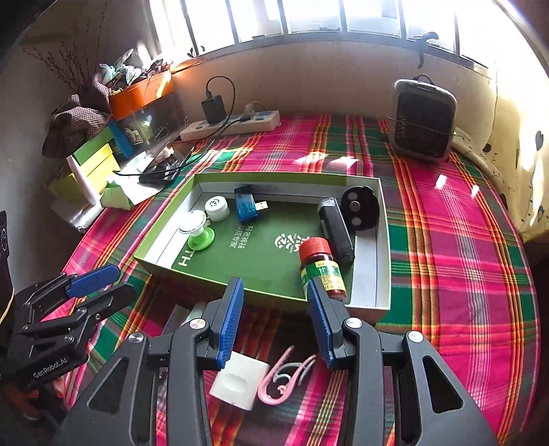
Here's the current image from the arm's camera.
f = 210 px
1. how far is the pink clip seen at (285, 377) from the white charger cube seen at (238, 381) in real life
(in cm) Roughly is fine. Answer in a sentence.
The pink clip seen at (285, 377) lies at a distance from the white charger cube seen at (238, 381) of about 3 centimeters.
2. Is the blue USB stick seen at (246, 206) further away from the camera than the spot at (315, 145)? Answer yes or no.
no
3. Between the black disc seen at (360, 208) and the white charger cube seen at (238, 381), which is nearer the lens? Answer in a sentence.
Of the white charger cube seen at (238, 381) and the black disc seen at (360, 208), the lower depth value goes to the white charger cube.
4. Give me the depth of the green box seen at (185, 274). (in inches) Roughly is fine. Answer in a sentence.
The camera is separated from the green box seen at (185, 274) by 6 inches.
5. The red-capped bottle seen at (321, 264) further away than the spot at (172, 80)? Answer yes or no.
no
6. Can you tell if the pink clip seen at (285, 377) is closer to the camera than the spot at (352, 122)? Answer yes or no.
yes
